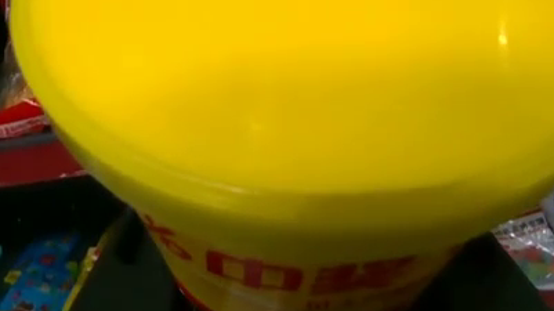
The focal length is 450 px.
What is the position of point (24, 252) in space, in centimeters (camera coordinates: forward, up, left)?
(88.5, -19.7, 51.2)

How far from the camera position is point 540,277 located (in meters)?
0.703

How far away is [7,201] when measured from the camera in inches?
37.44

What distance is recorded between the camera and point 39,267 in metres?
0.857

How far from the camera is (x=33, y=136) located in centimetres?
49.1

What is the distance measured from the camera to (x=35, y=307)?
0.793m

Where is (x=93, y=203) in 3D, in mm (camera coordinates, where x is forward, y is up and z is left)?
(951, -106, 396)

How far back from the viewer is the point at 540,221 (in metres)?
0.746

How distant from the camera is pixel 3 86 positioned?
51.5 centimetres

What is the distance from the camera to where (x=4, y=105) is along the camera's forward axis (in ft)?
1.654
